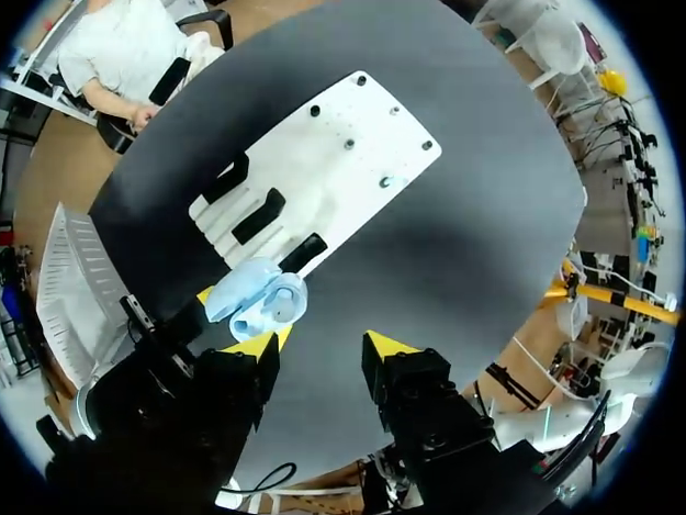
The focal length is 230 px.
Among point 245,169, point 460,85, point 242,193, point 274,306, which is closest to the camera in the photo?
point 274,306

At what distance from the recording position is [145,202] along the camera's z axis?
0.768ft

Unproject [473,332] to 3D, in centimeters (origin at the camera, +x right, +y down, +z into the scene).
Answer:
(20.1, 11.5, 30.4)

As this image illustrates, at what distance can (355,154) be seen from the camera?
9.96 inches

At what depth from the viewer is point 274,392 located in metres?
0.279

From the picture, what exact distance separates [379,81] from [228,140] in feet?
0.717

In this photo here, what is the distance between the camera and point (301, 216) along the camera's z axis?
0.254 metres

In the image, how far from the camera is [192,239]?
0.249 meters

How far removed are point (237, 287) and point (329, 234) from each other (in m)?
0.163

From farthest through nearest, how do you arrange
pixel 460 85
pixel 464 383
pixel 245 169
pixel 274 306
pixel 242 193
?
pixel 464 383 → pixel 460 85 → pixel 242 193 → pixel 245 169 → pixel 274 306

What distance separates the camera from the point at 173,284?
0.250 metres

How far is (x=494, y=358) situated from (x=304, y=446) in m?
0.359

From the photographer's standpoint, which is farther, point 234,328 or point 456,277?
point 456,277

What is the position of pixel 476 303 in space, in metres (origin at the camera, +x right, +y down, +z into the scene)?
(0.198, 0.069, 0.298)

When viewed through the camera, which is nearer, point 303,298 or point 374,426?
point 303,298

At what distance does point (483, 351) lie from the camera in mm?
312

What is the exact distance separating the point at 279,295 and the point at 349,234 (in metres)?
0.159

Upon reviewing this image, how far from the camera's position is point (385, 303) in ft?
0.921

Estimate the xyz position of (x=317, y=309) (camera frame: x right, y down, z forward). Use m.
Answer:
(-0.030, 0.062, 0.272)

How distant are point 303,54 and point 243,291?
1.105 ft

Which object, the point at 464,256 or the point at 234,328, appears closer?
the point at 234,328

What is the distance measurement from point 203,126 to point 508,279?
0.503m

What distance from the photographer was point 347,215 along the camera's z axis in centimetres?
26.0
